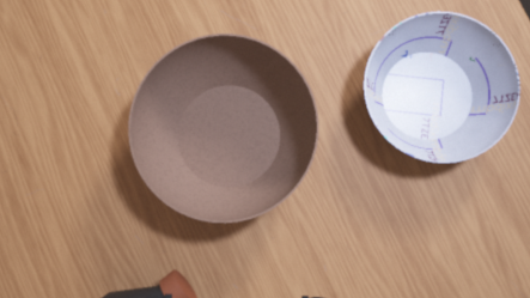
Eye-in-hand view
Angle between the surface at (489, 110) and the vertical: 35 deg
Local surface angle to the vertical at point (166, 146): 38 deg
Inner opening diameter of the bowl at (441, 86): 4.5 inches
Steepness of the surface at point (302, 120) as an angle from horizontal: 63 deg
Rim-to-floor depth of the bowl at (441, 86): 1.4 inches
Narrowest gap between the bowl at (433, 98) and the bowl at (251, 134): 1.6 inches
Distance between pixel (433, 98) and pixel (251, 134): 6.0 inches
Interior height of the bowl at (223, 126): 2.1 inches
